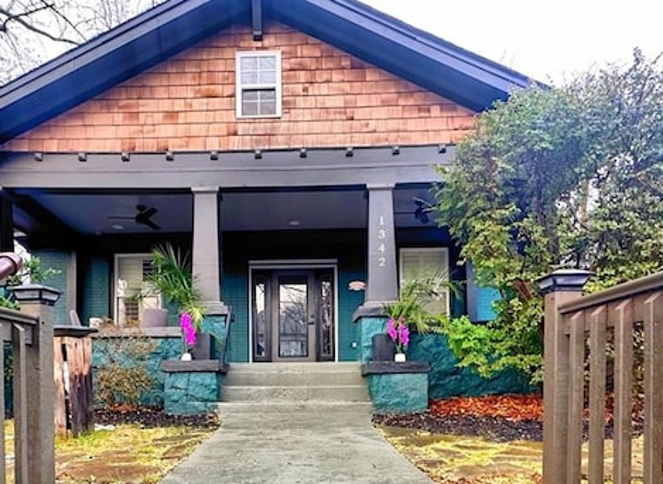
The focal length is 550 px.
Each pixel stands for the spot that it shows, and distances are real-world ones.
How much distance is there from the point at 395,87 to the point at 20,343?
660cm

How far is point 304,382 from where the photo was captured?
22.0ft

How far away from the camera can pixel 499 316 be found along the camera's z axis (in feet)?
20.0

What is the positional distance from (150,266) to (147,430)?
5.62m

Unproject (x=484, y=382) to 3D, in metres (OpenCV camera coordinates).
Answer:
(1.91, 1.77, 6.95)

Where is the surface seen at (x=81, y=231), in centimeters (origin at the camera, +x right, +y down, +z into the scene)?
(-470, -20, 1017)

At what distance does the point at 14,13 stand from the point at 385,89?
897 cm

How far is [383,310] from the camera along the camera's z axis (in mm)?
6810

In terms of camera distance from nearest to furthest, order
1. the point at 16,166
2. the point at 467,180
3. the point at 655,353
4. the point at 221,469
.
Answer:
1. the point at 655,353
2. the point at 221,469
3. the point at 467,180
4. the point at 16,166

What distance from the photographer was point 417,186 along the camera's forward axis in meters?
7.63

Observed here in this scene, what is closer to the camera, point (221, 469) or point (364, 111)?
point (221, 469)

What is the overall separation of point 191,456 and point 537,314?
3.59 m

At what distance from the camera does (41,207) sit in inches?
332

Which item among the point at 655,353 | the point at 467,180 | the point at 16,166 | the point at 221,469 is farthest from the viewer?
the point at 16,166

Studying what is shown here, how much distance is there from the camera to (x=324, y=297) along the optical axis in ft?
35.1

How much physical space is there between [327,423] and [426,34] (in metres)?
5.00

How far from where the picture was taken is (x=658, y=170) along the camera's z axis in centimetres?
533

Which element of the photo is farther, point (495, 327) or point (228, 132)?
point (228, 132)

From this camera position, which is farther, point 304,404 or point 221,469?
point 304,404

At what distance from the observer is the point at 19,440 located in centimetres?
206

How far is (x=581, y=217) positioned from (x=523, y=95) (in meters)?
1.36

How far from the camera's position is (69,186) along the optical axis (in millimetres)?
7413

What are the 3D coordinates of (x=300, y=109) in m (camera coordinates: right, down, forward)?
(-0.44, -1.83, 7.81)
